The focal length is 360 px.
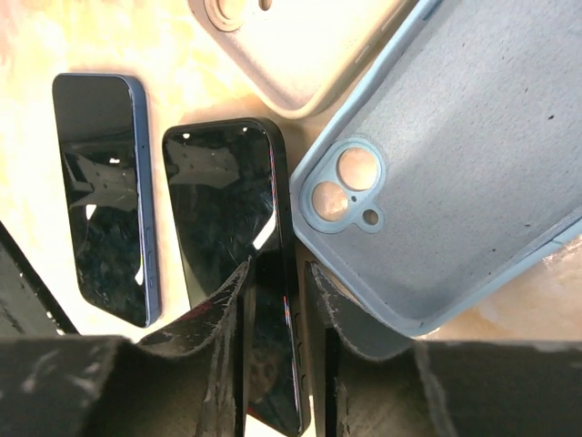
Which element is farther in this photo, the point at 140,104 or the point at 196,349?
the point at 140,104

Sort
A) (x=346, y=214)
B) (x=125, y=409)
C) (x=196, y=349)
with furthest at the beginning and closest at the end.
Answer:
(x=346, y=214), (x=196, y=349), (x=125, y=409)

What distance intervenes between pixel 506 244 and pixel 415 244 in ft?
0.093

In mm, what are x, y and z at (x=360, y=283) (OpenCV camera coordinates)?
(27, 24, 140)

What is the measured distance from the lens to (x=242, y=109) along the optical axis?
0.153 meters

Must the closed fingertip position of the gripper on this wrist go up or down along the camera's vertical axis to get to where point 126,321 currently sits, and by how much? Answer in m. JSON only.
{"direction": "down", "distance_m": 0.043}

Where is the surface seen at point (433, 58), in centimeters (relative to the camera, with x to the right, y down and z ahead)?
(4.4, -5.0, 10.9)

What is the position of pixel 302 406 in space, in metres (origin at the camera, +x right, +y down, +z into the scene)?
(0.005, 0.083, 0.159)

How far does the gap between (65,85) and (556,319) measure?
0.825 feet

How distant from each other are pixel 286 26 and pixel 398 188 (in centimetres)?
7.2

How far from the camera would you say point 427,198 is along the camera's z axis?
121mm

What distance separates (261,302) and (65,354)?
122 mm

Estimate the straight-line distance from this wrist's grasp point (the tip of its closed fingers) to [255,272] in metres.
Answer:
0.013

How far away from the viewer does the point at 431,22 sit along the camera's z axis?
10.7cm

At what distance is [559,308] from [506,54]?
0.081 m

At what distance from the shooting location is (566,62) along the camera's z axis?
0.094 meters

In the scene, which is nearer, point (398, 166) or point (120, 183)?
point (398, 166)

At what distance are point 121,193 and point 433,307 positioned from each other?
0.167 metres

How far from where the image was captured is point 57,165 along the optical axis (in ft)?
0.776

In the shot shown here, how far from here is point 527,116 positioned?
0.332ft

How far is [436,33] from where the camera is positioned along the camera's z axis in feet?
0.351

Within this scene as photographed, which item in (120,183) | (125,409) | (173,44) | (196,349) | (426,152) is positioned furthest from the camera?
(120,183)

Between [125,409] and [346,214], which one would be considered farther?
[346,214]

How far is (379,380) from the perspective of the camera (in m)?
0.041

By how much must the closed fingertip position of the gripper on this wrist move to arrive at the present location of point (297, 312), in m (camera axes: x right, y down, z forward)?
(0.007, 0.019, 0.003)

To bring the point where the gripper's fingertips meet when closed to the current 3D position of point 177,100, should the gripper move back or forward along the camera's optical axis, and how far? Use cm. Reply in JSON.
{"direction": "forward", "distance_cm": 2.0}

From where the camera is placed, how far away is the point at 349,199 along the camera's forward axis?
0.136 m
